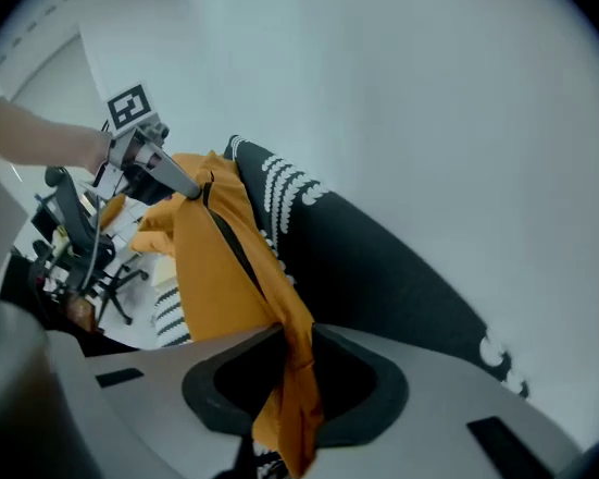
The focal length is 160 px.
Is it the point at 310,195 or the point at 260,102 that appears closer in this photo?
the point at 310,195

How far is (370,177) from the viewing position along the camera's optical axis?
23.6 centimetres

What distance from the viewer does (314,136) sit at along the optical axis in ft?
1.005

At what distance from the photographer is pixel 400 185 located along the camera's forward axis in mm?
194

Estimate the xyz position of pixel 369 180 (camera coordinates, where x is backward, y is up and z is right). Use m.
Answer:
(-0.240, 0.093, 0.109)

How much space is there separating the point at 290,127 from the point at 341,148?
18.8cm

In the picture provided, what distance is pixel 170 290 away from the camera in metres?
0.522

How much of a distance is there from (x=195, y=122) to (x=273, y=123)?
4.943ft

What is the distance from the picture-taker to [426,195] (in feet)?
0.544

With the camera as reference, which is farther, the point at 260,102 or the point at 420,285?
the point at 260,102

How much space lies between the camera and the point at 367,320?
25.5 cm

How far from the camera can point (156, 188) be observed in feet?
0.678

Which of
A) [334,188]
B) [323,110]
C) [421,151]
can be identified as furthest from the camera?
[334,188]

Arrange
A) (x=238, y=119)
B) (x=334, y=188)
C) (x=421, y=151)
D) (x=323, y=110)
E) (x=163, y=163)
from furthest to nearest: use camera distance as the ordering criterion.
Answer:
1. (x=238, y=119)
2. (x=334, y=188)
3. (x=323, y=110)
4. (x=163, y=163)
5. (x=421, y=151)

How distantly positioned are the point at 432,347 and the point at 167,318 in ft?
2.332

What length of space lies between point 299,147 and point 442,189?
332 millimetres

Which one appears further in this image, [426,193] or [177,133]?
[177,133]

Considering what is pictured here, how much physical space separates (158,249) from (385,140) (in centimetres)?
77.7

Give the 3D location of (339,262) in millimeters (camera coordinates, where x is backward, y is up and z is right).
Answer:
(-301, -44, 75)

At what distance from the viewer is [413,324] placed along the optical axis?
186 mm

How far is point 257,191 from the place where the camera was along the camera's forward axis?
0.617 metres

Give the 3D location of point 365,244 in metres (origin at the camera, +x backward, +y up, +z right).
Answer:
(-0.256, -0.008, 0.107)

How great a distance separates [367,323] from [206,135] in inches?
77.91
